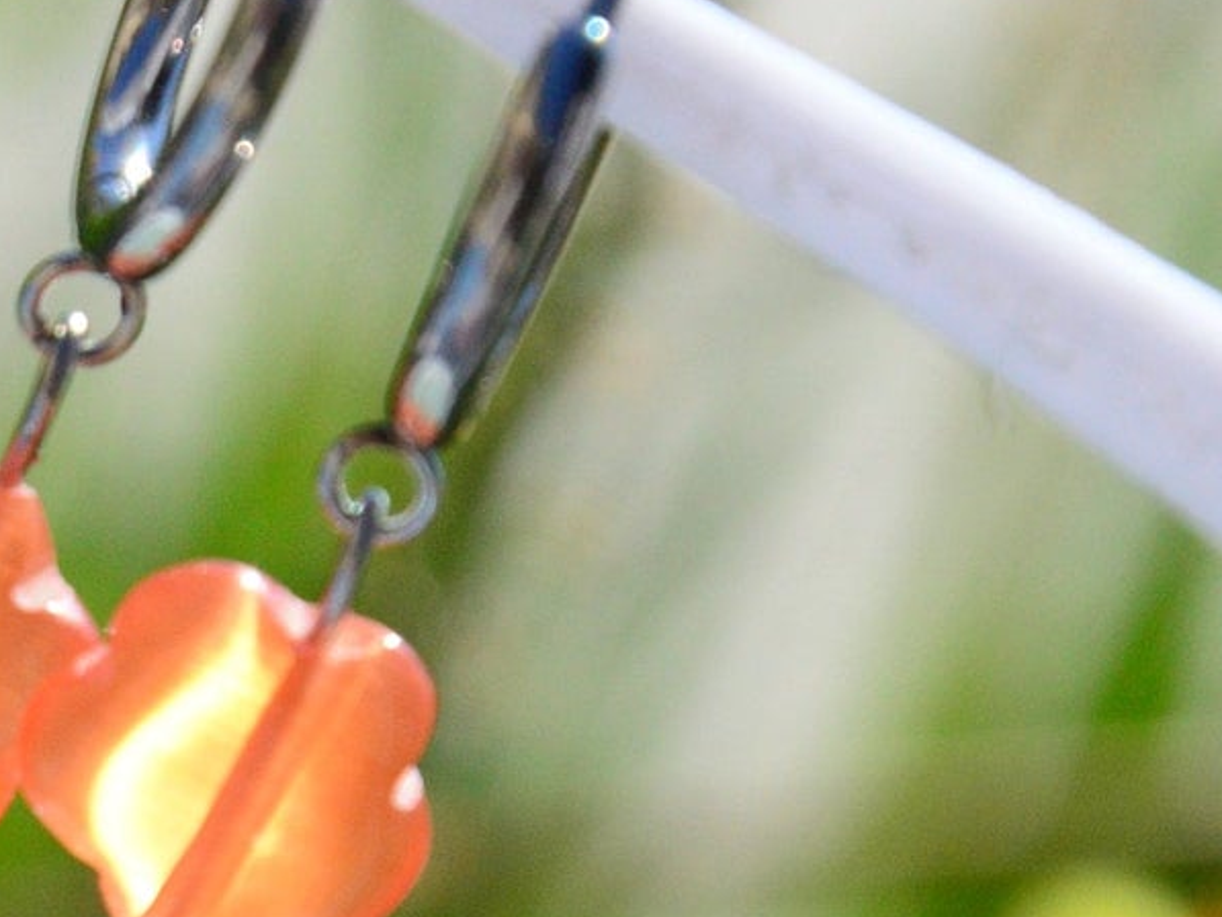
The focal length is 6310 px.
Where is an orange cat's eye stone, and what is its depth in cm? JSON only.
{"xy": [234, 766], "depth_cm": 17.8}
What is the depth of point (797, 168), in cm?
15.7
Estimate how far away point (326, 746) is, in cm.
17.7
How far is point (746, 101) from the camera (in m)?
0.158
